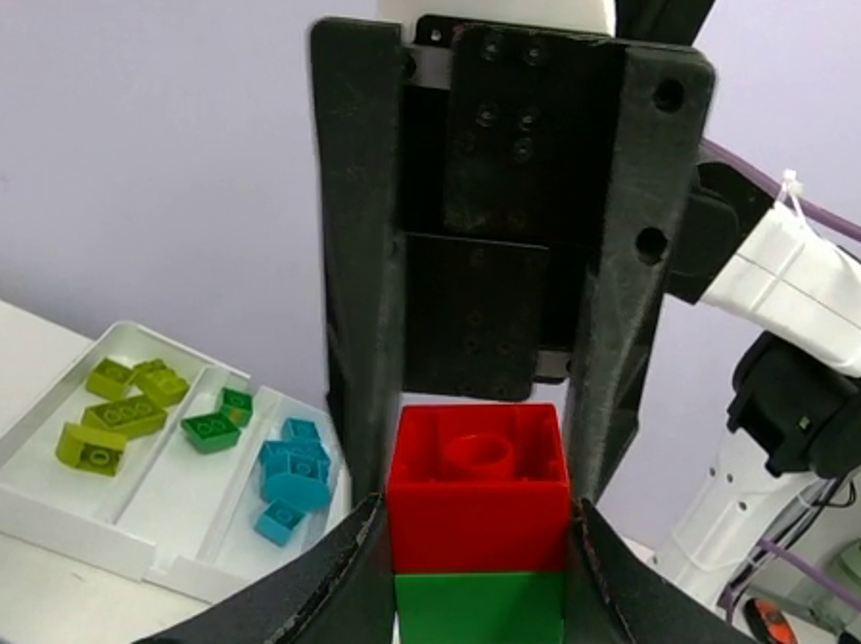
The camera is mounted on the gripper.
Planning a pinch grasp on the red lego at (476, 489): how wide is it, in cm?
3.1 centimetres
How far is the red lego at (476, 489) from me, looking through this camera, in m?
0.129 metres
